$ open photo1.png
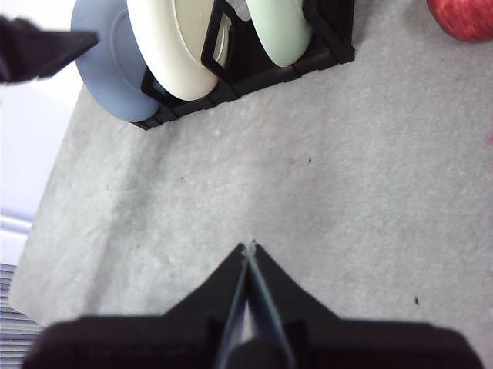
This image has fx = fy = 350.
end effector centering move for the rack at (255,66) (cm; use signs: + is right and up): 0, 5
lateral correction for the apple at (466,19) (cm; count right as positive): 16
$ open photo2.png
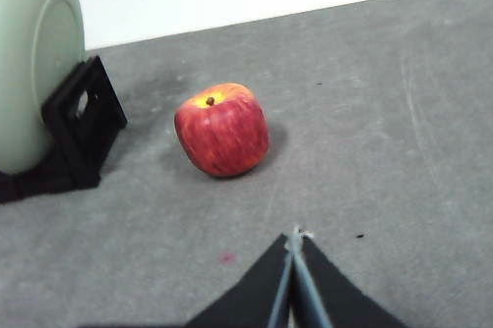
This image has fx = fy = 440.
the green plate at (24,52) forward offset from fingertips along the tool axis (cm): 21
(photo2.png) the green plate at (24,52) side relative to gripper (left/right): left
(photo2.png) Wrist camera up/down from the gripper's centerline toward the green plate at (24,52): up
